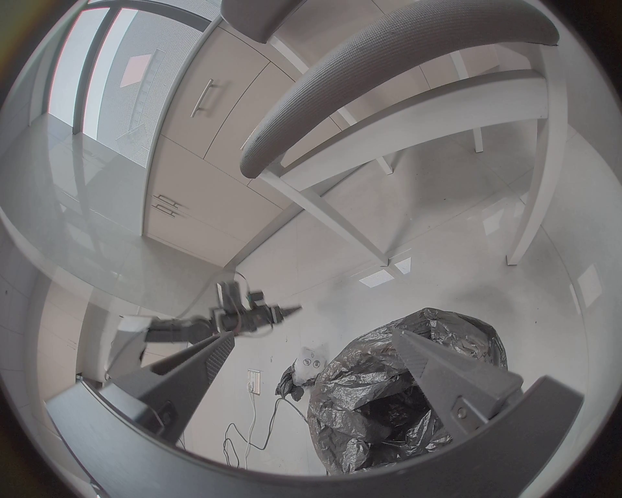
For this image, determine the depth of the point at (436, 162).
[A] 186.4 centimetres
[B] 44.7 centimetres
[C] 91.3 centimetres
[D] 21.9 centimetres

B

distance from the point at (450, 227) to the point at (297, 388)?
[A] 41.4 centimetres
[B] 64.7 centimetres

B

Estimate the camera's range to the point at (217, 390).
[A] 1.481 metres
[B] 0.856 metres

B

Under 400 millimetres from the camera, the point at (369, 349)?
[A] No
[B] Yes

B

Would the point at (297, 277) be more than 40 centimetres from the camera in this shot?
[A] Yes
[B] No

A

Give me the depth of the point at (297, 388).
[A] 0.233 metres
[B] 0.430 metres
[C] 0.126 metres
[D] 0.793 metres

B

